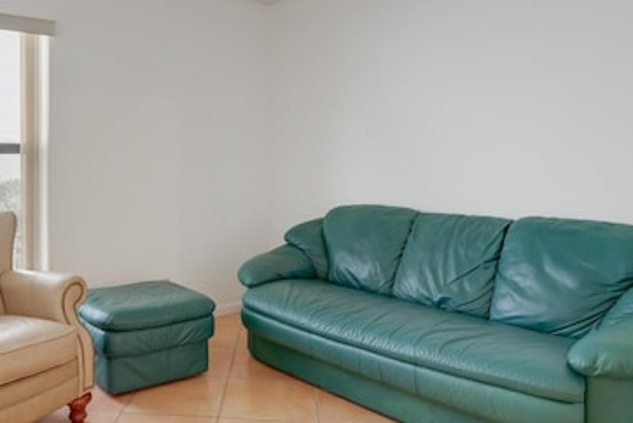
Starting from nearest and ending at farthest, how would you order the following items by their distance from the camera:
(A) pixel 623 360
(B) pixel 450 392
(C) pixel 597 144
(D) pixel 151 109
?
(A) pixel 623 360 → (B) pixel 450 392 → (C) pixel 597 144 → (D) pixel 151 109

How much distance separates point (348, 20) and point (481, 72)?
1.07 m

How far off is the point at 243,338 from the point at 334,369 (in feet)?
3.49

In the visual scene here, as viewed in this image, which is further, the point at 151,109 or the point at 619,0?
the point at 151,109

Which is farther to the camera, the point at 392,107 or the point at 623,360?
the point at 392,107

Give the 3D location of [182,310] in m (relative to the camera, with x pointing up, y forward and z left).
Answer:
(-0.53, 2.92, 0.73)

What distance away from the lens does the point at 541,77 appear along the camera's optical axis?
3074 mm

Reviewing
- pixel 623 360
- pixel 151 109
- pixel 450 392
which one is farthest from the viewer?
pixel 151 109

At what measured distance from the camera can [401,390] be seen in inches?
104

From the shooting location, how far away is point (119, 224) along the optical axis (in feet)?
11.6

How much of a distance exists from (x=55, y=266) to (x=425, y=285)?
219 centimetres

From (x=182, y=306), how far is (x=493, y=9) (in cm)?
241

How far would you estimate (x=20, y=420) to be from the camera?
214cm

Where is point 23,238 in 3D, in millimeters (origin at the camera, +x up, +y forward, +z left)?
(-172, 3120, 1797)

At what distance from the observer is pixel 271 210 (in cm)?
451

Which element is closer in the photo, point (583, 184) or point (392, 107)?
point (583, 184)

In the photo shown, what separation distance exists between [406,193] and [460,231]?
56 centimetres

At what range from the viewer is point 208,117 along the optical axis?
158 inches

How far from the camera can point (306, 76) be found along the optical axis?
13.7 feet

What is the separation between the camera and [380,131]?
3.77 meters

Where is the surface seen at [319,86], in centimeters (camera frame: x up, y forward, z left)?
(95, 409, 0)

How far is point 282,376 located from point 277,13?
2792 mm

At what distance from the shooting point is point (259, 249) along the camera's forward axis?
447cm
